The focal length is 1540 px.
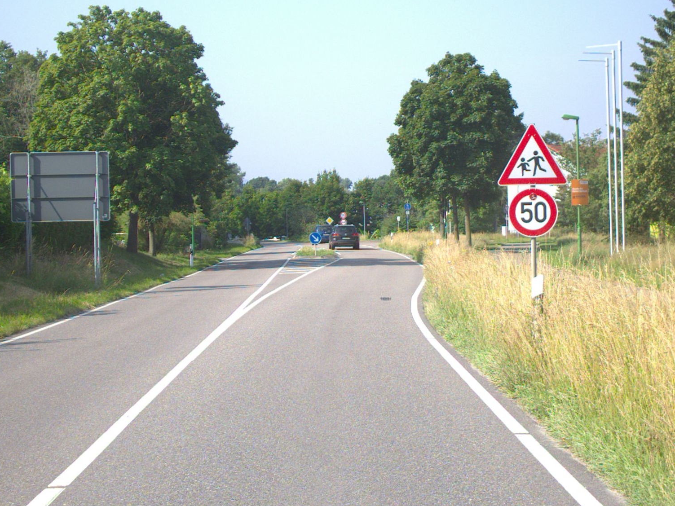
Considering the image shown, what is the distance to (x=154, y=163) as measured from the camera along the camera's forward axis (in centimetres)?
6137

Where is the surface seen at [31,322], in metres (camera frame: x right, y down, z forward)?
(-4.95, 1.11, 24.90)

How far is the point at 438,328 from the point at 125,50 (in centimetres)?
3971

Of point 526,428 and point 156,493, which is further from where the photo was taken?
point 526,428

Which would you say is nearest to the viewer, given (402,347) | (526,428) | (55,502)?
(55,502)

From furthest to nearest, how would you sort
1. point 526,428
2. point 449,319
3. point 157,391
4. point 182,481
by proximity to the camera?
point 449,319, point 157,391, point 526,428, point 182,481

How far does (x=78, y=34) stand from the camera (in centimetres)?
6381

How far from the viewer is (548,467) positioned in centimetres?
989

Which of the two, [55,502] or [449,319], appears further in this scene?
[449,319]

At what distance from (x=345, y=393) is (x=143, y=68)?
1944 inches

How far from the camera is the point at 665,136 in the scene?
195 ft

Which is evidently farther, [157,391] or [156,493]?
[157,391]

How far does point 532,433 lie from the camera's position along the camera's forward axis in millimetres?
11464

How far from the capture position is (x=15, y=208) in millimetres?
41399

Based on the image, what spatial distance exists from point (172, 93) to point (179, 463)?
56418mm

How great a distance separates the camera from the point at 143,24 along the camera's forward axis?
2455 inches

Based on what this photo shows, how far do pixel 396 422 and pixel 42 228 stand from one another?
108 feet

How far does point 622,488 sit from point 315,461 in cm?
211

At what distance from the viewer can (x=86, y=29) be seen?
206ft

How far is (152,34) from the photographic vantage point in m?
61.4

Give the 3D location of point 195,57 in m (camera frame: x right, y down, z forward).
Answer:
(-5.72, -7.84, 62.01)

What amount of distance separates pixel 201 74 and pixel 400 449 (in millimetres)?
52481

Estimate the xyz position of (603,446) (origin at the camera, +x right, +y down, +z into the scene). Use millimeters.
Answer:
(1732, 1248, 10008)
